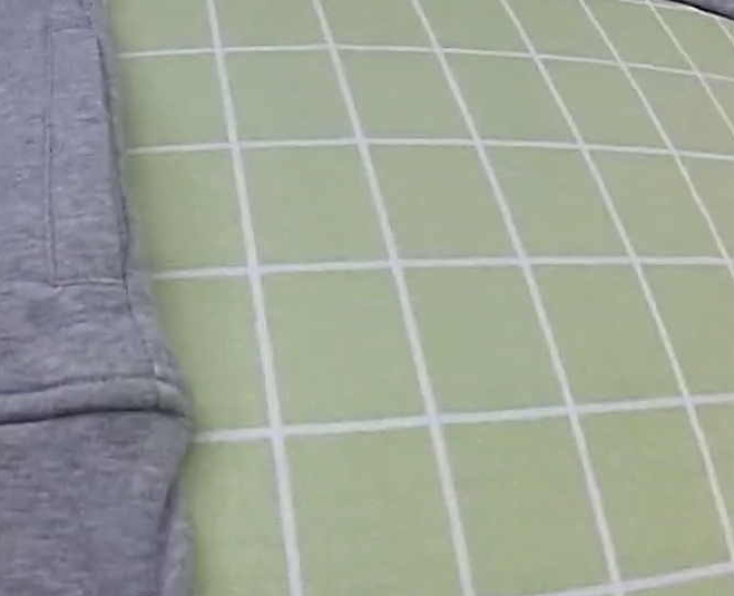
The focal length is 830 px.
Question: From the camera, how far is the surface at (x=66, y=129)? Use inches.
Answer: approximately 8.5 in

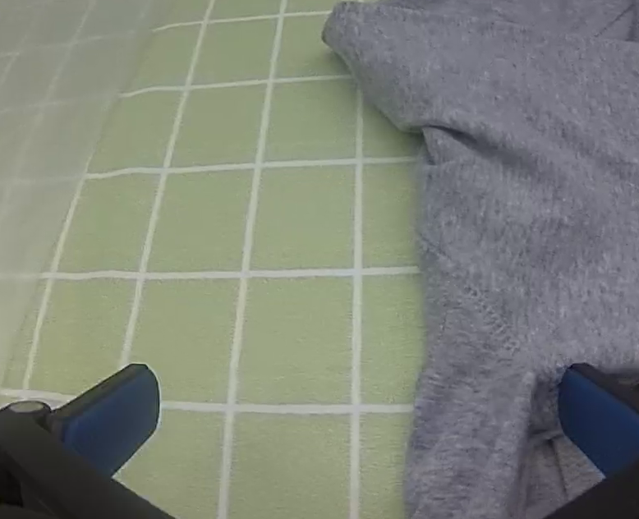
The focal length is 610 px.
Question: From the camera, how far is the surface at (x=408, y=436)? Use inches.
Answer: approximately 6.9 in

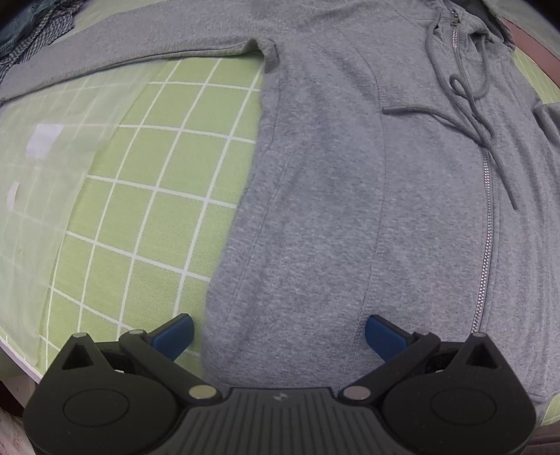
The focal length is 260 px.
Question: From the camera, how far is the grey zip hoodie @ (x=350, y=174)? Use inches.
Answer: approximately 6.3 in

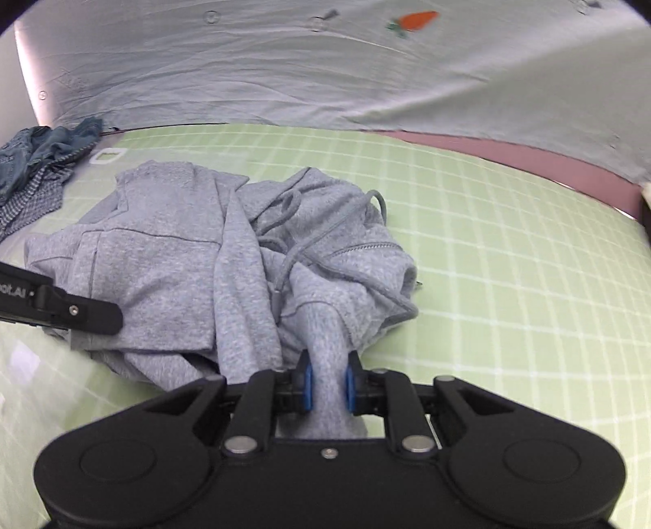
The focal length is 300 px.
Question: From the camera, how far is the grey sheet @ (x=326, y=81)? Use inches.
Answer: approximately 16.7 in

